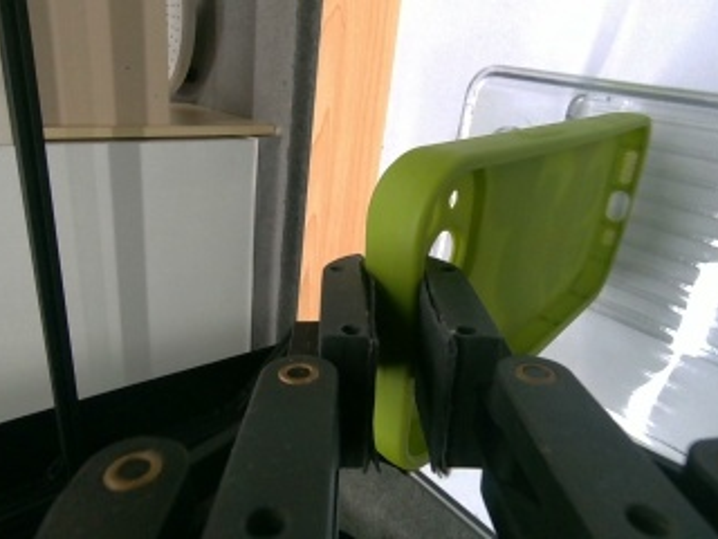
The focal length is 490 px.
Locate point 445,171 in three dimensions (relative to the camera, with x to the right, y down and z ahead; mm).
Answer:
(15, -17, 86)

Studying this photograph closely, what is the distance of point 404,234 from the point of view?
0.088m

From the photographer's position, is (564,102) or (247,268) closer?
(564,102)

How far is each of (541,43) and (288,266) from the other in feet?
4.486

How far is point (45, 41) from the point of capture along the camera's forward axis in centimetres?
98.6

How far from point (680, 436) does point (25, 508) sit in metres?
1.146

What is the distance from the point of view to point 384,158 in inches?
12.14

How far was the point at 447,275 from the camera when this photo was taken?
97 mm

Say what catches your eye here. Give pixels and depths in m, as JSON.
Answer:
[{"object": "green phone case", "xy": [523, 236], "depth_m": 0.146}]

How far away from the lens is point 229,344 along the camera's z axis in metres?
1.578

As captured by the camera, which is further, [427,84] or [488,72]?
[427,84]

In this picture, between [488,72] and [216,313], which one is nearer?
[488,72]

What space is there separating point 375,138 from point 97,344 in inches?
47.62

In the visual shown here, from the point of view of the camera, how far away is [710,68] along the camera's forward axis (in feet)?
0.597

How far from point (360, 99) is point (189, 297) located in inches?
47.04

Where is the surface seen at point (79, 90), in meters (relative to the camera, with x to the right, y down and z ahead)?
(-0.630, -0.402, 1.064)

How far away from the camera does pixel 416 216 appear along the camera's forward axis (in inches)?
3.39

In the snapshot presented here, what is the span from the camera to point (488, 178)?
0.105m
